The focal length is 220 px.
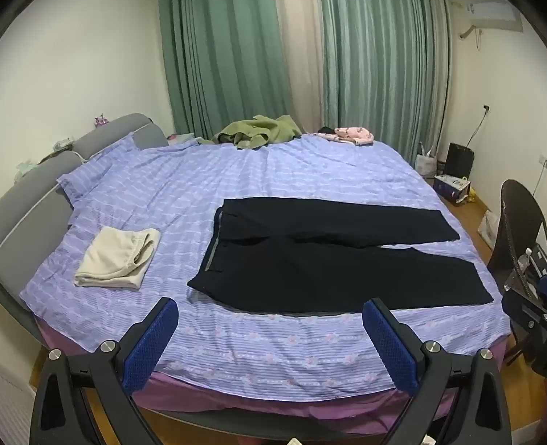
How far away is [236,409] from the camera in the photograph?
379mm

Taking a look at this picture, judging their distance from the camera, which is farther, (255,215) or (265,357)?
(255,215)

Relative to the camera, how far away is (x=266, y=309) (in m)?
0.494

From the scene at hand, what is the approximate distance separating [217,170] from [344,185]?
0.643m

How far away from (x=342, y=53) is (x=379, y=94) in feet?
1.980

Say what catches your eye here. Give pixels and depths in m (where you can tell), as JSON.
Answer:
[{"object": "bed", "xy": [273, 346], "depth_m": 0.422}, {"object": "headboard", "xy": [23, 204]}]

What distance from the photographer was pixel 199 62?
1861 mm

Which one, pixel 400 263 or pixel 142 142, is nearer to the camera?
pixel 400 263

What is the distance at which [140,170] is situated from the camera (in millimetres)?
1040

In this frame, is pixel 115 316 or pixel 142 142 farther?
pixel 142 142

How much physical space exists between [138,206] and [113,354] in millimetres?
985

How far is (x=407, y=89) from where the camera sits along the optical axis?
182.4 cm

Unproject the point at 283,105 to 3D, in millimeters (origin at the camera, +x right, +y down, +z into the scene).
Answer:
(113, -1268, 2173)

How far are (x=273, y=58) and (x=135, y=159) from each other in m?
1.707

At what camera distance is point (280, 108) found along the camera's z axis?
7.250 ft

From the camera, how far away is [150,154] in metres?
1.179

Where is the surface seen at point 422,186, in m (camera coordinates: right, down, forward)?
(0.778, -0.197, 0.968)

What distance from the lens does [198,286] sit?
53.8 centimetres
